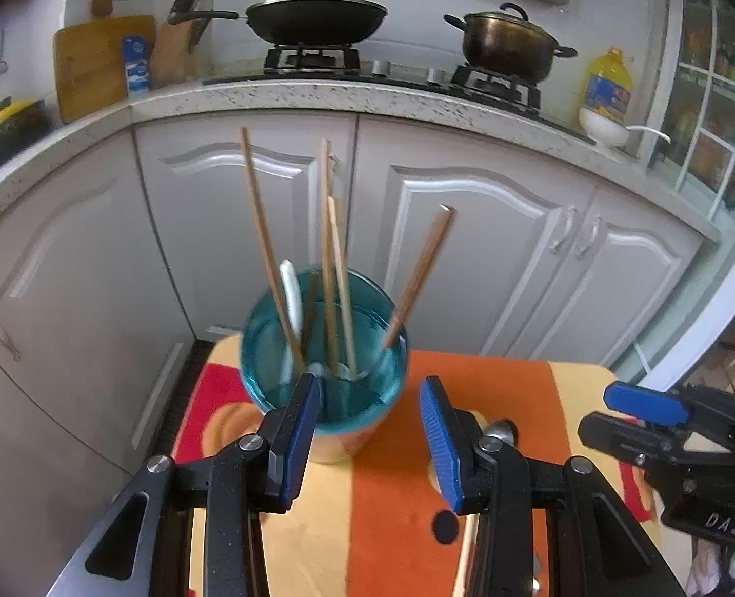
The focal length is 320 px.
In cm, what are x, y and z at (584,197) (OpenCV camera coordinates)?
(40.3, -19.2, 46.6)

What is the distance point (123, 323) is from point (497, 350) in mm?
909

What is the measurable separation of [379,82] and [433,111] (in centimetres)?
12.1

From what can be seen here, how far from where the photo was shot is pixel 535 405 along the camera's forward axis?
0.331m

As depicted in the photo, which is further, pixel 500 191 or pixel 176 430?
pixel 176 430

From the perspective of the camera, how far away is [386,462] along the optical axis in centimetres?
27.4

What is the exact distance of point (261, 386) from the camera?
0.200 meters

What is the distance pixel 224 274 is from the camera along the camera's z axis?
0.680 metres

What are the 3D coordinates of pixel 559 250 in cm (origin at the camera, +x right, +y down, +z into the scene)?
(38.8, -10.2, 55.3)

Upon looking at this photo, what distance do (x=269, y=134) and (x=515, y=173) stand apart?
413mm

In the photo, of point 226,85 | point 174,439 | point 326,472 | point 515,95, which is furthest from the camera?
point 174,439

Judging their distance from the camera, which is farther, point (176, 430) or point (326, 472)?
point (176, 430)

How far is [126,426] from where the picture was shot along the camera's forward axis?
0.529 metres

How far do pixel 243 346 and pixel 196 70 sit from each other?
0.987 metres

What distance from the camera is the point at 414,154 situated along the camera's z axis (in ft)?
1.528

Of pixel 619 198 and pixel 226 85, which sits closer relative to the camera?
pixel 226 85

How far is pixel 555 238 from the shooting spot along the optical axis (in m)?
0.537

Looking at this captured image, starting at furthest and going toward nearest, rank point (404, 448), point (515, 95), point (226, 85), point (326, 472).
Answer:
point (515, 95) > point (226, 85) > point (404, 448) > point (326, 472)

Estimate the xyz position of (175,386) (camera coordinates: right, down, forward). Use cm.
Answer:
(-55.5, 25.0, 76.7)

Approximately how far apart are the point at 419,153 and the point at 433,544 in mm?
517

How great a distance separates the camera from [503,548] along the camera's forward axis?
4.1cm

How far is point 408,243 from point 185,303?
614mm

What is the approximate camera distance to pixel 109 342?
1.582 ft
